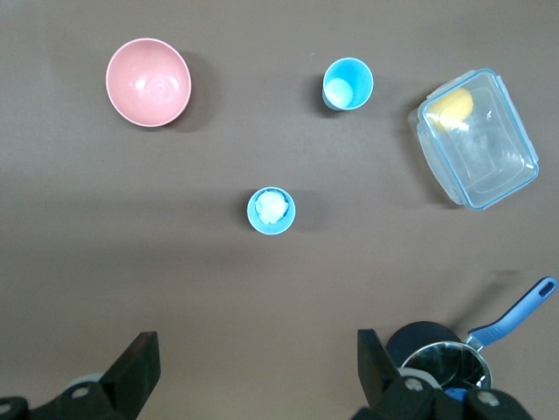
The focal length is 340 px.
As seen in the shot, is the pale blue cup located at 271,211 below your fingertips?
no
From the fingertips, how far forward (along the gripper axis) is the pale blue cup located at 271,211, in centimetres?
44 centimetres
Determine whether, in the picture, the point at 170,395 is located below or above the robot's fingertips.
below
